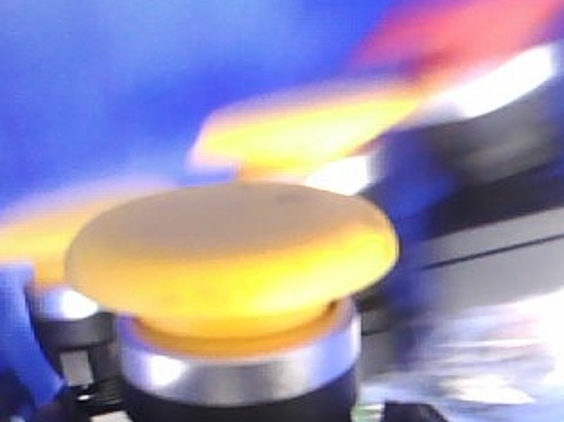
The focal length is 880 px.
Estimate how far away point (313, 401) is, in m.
0.090
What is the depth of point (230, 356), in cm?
8.7
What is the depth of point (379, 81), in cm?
17.0
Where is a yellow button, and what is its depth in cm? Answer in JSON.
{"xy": [227, 259], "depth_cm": 8.5}
